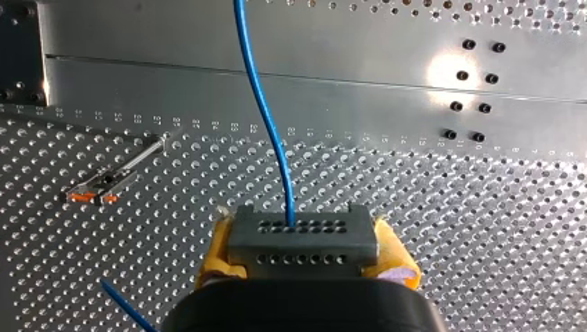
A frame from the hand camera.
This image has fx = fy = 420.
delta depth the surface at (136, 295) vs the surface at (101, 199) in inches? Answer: 8.2
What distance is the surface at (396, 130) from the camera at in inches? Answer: 17.3
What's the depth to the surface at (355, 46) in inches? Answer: 16.2
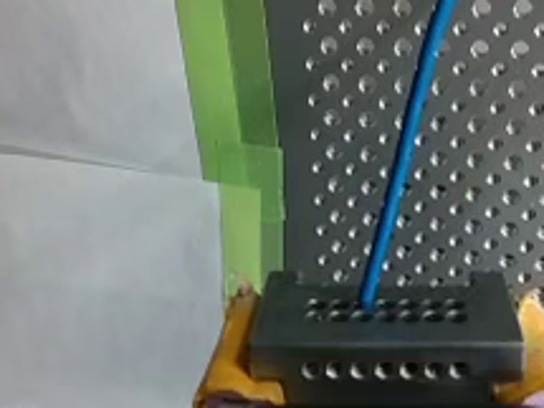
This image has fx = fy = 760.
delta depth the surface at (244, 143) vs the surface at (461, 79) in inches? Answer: 2.3
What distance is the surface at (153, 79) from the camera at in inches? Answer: 17.7
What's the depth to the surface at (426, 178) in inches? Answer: 16.4
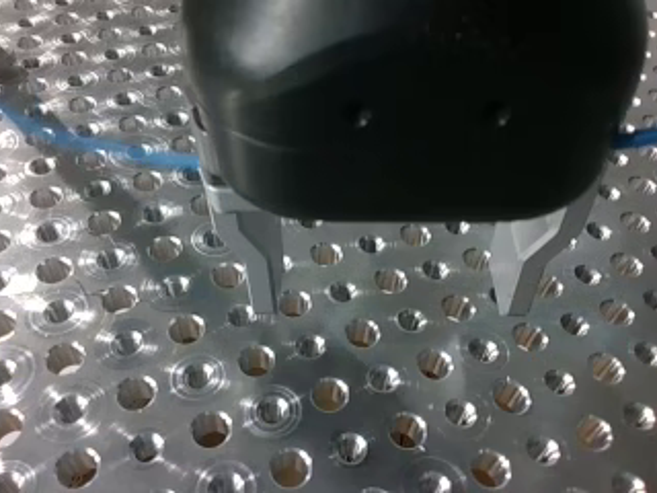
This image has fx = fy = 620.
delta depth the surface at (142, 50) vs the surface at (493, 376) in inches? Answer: 3.3
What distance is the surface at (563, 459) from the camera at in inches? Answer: 5.6
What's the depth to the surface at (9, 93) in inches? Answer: 8.5
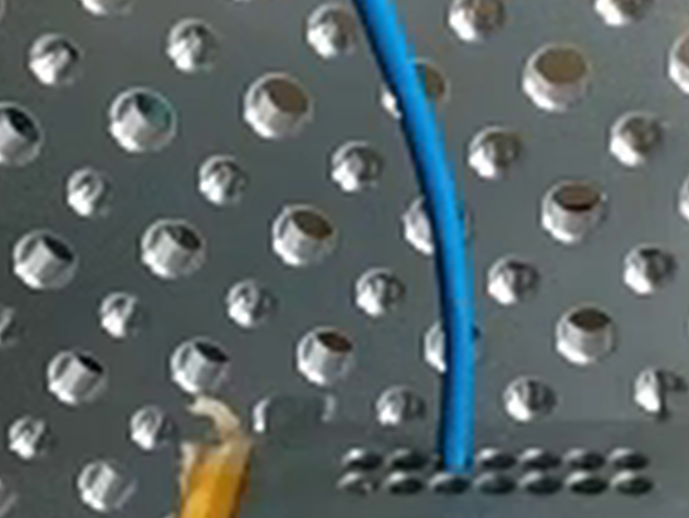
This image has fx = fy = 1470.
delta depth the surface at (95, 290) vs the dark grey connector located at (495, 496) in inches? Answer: 4.1
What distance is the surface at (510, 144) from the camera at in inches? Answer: 8.3
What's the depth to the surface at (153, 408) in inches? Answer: 9.2
